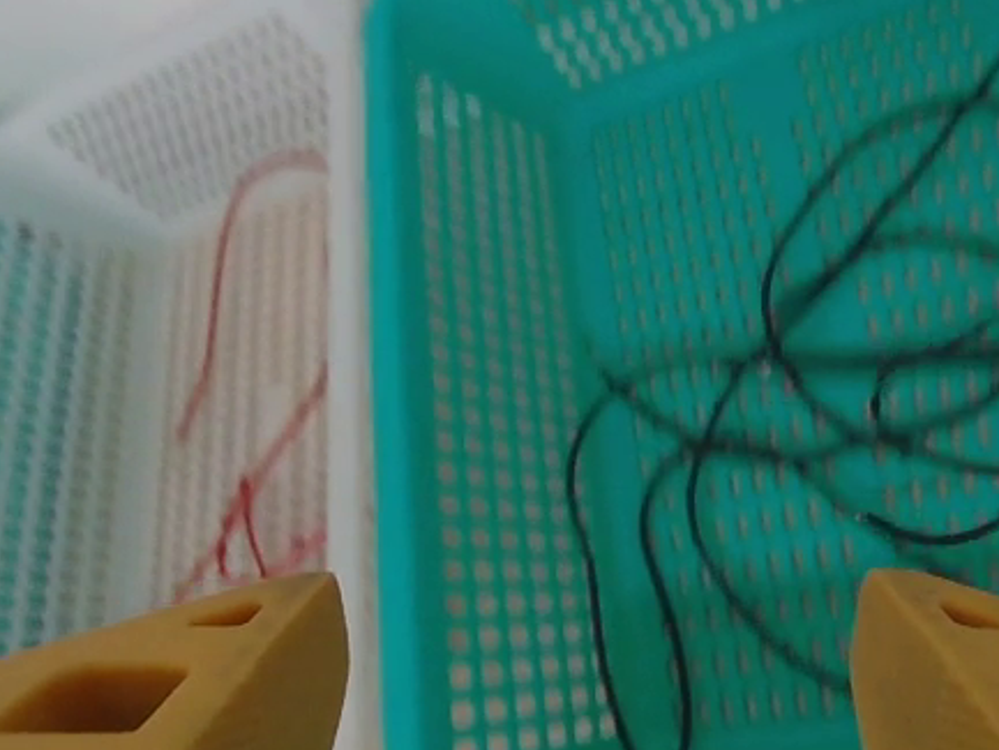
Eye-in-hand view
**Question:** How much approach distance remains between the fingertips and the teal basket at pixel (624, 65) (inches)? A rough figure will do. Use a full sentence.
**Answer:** The forward distance from the fingertips along the gripper's axis to the teal basket at pixel (624, 65) is 14 inches.

